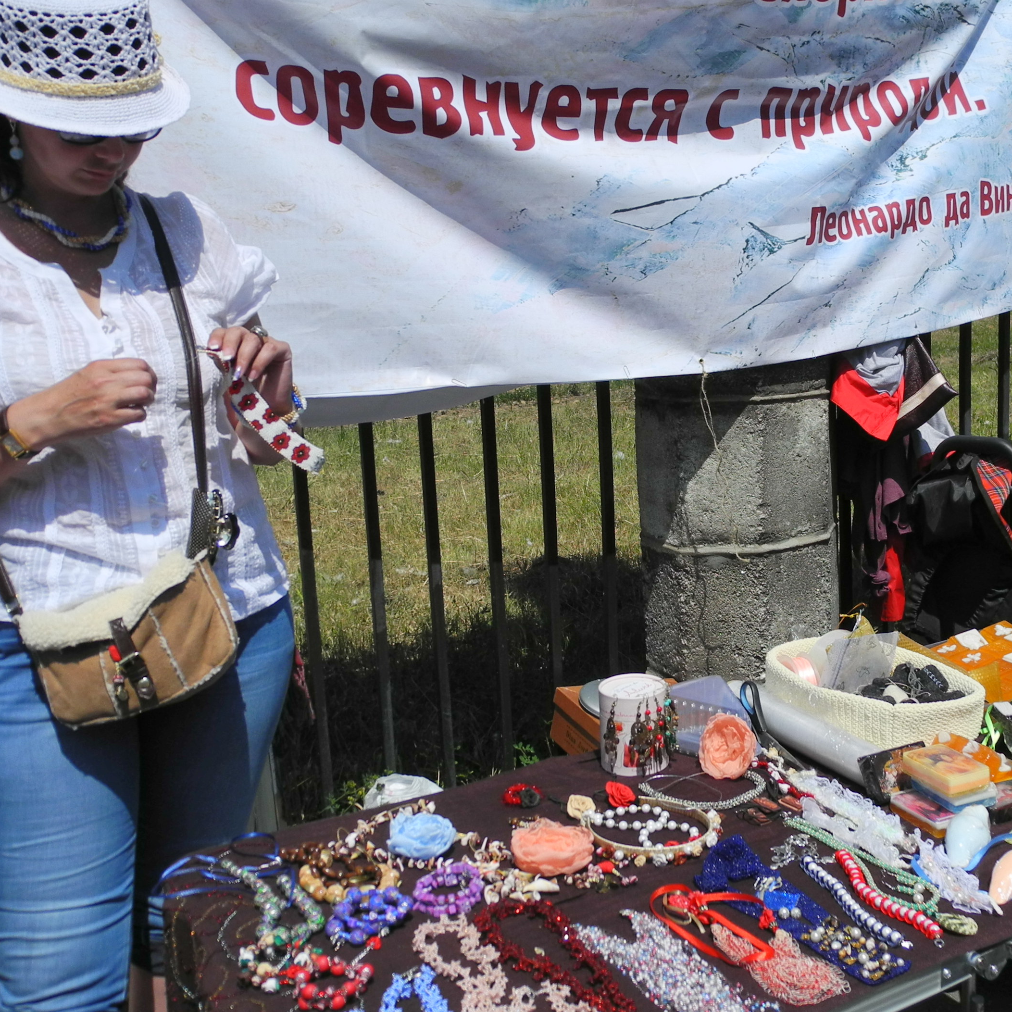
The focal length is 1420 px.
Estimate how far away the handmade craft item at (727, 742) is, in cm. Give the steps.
Endpoints: (727, 713), (727, 779)
True span ≈ 8.2 cm
Span in the image = 779 - 713 = 66 px
Depth = focal length * true span / span in the image = 1420 * 8.2 / 66 = 176.4 cm
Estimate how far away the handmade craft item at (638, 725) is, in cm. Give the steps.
Endpoints: (637, 673), (637, 776)
True span ≈ 13.1 cm
Span in the image = 776 - 673 = 103 px
Depth = focal length * true span / span in the image = 1420 * 13.1 / 103 = 180.6 cm
